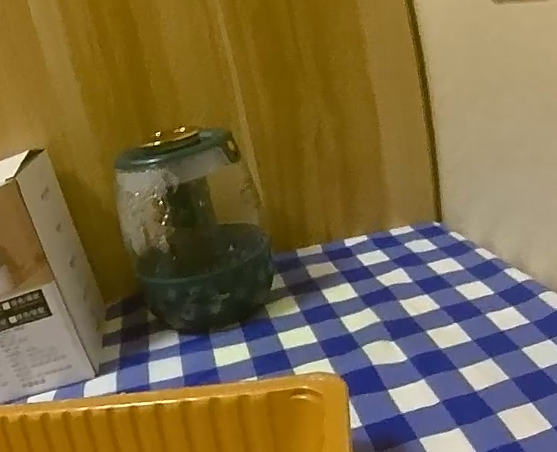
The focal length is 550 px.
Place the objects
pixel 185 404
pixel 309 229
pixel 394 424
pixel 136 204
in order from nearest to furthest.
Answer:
pixel 185 404 < pixel 394 424 < pixel 136 204 < pixel 309 229

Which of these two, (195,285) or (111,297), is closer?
(195,285)

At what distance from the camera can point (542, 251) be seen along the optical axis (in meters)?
0.471

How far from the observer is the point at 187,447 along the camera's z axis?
0.936ft

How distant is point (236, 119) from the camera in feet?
1.841

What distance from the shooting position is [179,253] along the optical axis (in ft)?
1.477

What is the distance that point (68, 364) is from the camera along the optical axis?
17.10 inches

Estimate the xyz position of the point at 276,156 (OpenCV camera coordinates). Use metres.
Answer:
(-0.001, -0.072, 0.582)

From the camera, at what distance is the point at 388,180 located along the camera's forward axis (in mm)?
622

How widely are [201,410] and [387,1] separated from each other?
1.545 ft

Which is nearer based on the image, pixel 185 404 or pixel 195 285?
pixel 185 404

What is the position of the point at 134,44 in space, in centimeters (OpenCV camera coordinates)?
(-13.1, -18.0, 51.6)

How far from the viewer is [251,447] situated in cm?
28.2

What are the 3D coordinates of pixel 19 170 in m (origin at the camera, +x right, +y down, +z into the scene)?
(-0.198, -0.050, 0.406)

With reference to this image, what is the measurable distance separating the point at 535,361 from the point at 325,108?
0.331 meters

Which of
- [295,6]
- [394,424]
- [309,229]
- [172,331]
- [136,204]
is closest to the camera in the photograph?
[394,424]

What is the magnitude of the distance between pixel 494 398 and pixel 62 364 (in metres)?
0.336

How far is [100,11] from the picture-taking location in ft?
1.637

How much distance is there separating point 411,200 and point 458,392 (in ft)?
1.046

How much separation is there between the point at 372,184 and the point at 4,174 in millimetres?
381

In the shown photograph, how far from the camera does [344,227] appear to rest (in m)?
0.624

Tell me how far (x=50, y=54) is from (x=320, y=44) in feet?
0.868

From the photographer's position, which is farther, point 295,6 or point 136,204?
point 295,6
